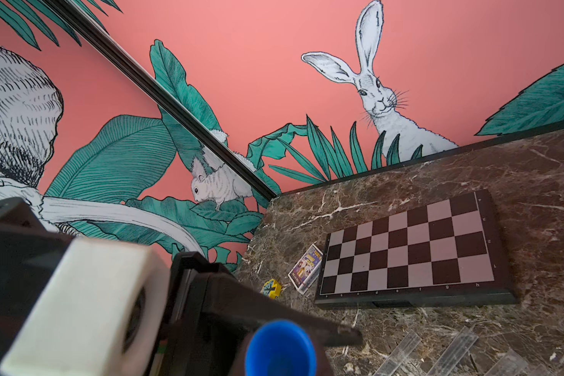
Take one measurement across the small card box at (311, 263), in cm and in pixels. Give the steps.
True size: about 8.9 cm
Endpoints: (294, 285), (321, 251)
Apparent size = sqrt((321 - 294)^2 + (285 - 251)^2) = 43 px
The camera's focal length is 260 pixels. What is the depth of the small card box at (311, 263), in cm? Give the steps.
Distance from the camera = focal length * true size / apparent size = 260 * 8.9 / 43 = 53.8 cm
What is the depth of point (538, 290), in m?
0.282
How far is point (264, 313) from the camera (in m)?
0.128
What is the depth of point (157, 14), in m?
0.594
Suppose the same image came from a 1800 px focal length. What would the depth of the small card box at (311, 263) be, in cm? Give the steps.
Distance from the camera = focal length * true size / apparent size = 1800 * 8.9 / 43 = 372.6 cm
